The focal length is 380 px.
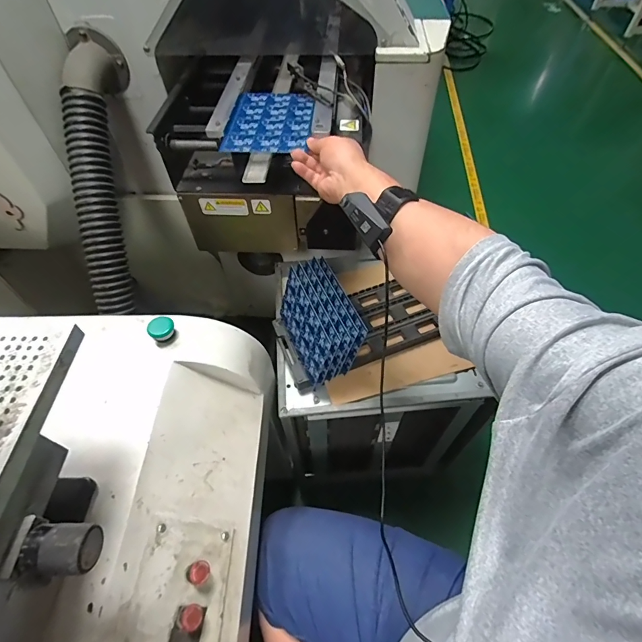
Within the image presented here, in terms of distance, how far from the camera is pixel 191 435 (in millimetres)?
530

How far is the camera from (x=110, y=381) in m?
0.541

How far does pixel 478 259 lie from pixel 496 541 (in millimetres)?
247

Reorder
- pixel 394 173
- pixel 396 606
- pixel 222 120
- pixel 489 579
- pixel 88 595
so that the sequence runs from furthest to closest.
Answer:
pixel 394 173 → pixel 222 120 → pixel 396 606 → pixel 88 595 → pixel 489 579

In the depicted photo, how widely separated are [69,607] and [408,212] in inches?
21.60

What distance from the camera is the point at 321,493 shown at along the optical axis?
45.34 inches

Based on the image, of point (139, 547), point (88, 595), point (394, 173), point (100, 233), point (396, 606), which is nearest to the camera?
point (88, 595)

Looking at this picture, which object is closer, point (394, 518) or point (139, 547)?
point (139, 547)

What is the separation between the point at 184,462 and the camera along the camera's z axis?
504 mm

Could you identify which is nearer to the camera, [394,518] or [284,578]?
[284,578]

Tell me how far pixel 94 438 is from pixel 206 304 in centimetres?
89.0

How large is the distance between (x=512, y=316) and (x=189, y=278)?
1.111m

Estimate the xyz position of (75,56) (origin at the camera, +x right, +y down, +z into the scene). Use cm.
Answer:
(-47.1, -50.6, 72.7)

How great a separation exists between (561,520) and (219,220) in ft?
2.588

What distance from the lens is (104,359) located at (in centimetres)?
56.2

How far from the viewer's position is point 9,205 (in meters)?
0.767

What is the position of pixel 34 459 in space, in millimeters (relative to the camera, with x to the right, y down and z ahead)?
(-234, 113, 310)

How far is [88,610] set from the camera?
38.1 cm

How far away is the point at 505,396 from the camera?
0.966ft

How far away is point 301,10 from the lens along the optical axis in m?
0.920

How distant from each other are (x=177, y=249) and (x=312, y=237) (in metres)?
0.537

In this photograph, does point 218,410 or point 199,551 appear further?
point 218,410

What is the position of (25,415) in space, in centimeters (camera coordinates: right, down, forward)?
(-23.7, 7.6, 30.5)
